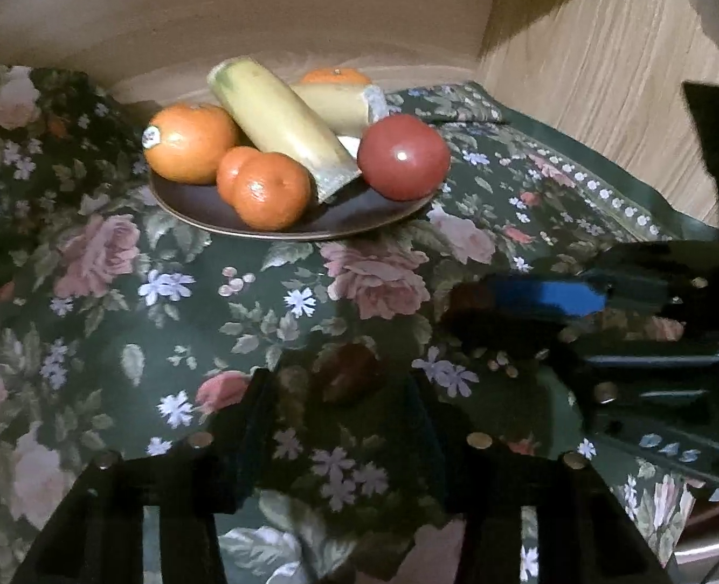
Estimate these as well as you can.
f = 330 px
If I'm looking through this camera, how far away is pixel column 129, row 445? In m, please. 0.096 metres
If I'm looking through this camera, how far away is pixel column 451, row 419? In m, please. 0.089 metres
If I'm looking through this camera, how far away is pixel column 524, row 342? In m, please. 0.112 metres
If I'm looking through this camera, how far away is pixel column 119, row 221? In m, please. 0.157 metres
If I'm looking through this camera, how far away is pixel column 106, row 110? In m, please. 0.166 metres
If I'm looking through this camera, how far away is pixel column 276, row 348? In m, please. 0.137 metres
